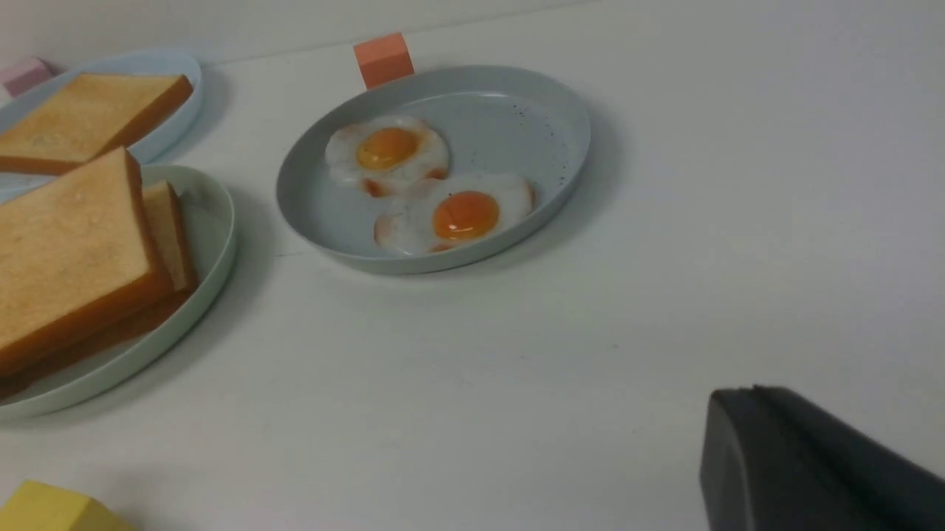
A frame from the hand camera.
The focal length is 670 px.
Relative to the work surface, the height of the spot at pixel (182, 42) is 2.0 cm.
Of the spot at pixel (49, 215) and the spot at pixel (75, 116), the spot at pixel (49, 215) is higher.
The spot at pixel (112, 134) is 1.9 cm above the work surface.
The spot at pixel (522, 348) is 0.0 cm above the work surface.
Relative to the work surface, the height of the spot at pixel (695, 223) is 0.0 cm.
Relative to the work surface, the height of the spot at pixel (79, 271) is 4.5 cm.
